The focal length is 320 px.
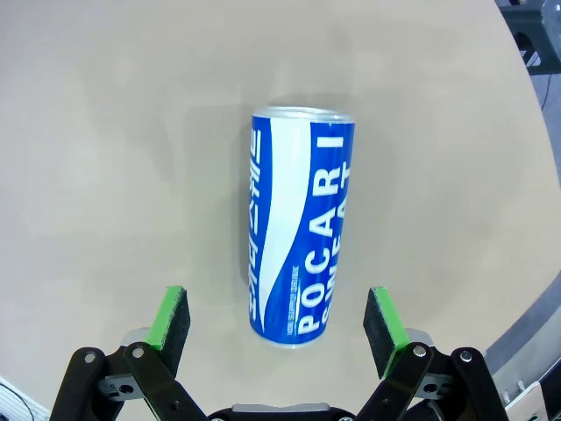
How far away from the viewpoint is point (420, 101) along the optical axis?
0.611 feet

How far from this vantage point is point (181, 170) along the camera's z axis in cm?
18.0

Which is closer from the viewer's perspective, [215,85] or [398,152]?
[215,85]

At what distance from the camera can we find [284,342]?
0.584 feet

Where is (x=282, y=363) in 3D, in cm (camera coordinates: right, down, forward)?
(0.0, 12.7, 25.4)

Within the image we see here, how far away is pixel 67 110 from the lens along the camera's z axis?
0.502 ft

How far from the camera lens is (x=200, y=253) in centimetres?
20.2

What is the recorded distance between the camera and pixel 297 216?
0.148 m

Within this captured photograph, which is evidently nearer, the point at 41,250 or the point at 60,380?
the point at 41,250

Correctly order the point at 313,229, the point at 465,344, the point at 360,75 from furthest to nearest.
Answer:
the point at 465,344
the point at 360,75
the point at 313,229

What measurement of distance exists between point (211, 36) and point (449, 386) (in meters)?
0.196

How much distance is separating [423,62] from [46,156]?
253mm

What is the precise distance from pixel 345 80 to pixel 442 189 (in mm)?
109

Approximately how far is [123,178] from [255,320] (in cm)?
11.8

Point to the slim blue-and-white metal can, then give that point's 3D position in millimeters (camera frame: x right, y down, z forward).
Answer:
(303, 253), at (10, 18, 156)

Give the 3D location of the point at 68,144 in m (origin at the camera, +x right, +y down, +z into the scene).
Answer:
(-0.132, -0.045, 0.161)

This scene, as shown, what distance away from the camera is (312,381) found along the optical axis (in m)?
0.271

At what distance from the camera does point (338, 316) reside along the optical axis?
0.242 m
